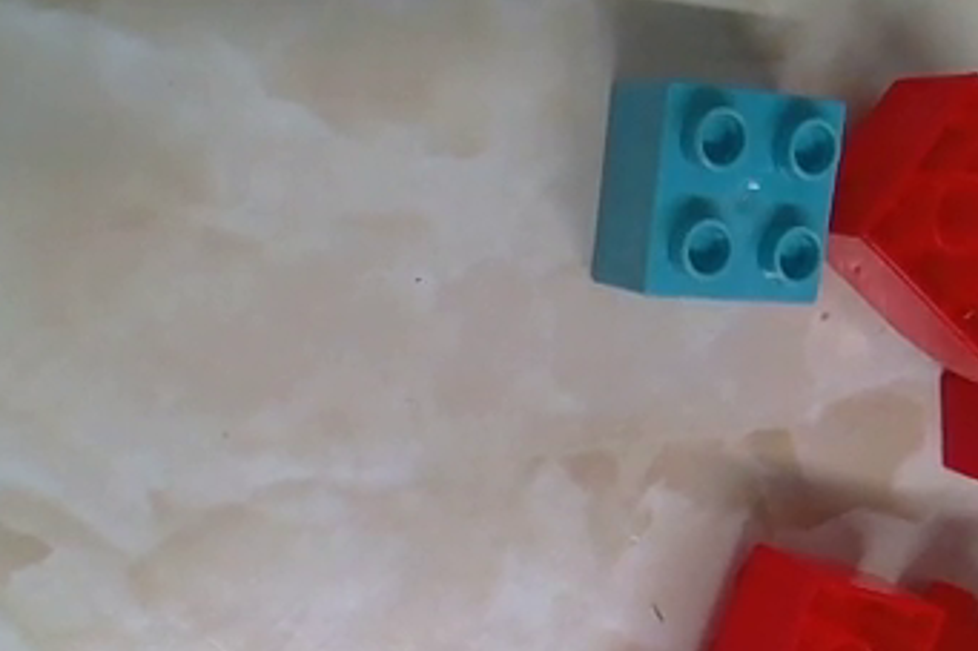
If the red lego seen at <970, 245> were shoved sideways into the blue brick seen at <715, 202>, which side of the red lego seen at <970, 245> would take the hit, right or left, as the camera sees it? left
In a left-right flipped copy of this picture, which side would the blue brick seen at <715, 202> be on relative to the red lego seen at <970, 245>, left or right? right
